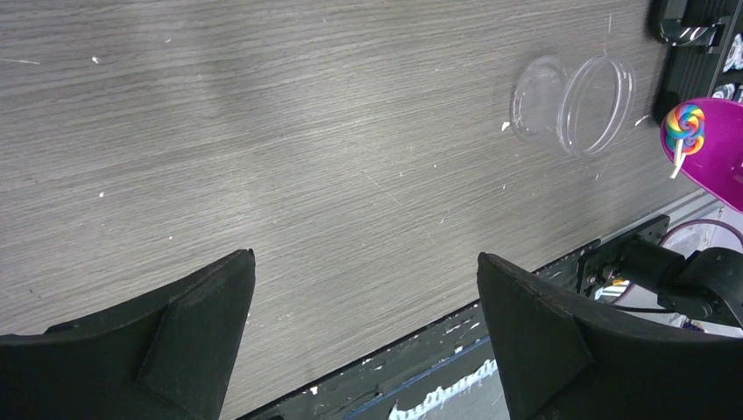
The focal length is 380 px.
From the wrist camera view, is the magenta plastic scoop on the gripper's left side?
No.

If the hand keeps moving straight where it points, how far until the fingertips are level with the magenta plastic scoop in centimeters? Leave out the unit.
12.9

